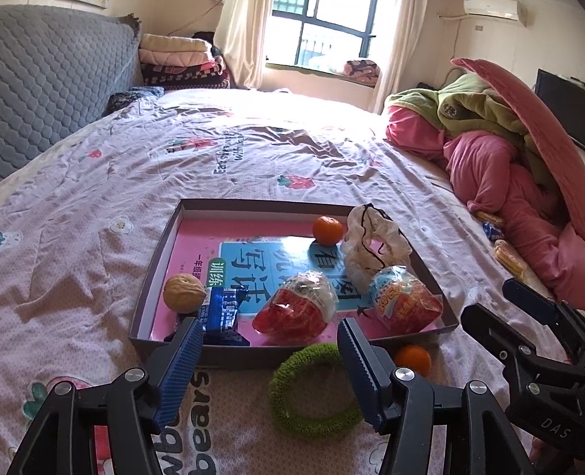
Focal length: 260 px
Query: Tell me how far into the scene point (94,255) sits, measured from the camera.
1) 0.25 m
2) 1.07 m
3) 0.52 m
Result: 1
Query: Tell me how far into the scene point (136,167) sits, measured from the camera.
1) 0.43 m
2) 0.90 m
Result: 1
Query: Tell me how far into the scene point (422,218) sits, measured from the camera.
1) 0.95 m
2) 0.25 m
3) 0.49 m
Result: 3
